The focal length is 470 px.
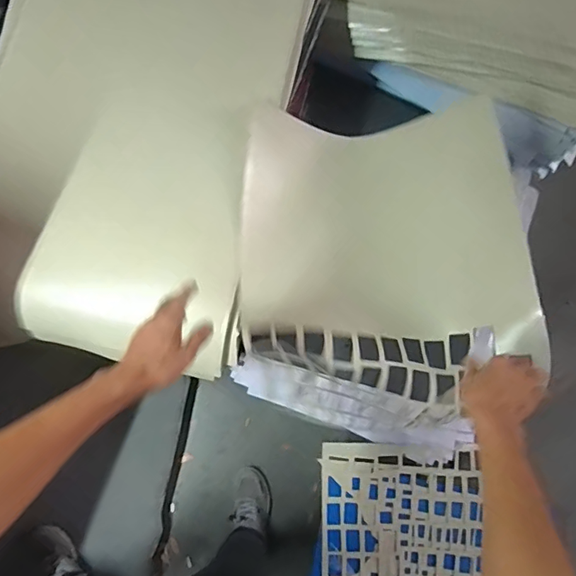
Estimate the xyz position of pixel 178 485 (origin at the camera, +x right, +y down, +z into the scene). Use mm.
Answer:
(-318, 577, 1340)

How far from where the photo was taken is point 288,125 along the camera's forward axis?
0.97 metres

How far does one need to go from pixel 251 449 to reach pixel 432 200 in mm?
877

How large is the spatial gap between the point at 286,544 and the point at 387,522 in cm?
30.9

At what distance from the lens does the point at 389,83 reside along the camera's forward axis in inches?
52.48

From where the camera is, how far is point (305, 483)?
1.35 metres

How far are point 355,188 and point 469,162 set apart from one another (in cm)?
22.3

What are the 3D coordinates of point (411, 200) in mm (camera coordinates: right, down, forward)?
(251, -174, 962)

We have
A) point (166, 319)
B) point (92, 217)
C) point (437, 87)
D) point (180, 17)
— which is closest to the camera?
point (166, 319)

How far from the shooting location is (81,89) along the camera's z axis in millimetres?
973

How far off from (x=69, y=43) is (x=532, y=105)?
3.570ft

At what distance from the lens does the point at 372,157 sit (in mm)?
983

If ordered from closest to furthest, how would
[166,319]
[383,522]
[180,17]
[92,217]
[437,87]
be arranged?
1. [166,319]
2. [92,217]
3. [180,17]
4. [383,522]
5. [437,87]

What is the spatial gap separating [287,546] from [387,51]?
135.7 cm

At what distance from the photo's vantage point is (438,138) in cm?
93.9

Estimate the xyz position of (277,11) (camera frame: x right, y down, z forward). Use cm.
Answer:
(-1.9, -54.4, 98.0)

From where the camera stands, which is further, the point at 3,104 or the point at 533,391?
the point at 3,104

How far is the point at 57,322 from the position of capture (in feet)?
2.91

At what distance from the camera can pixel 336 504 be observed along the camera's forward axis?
46.80 inches

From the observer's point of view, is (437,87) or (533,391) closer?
(533,391)

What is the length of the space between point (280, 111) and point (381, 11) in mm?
436

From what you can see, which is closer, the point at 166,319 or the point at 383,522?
the point at 166,319

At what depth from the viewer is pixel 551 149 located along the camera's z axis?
1.29m
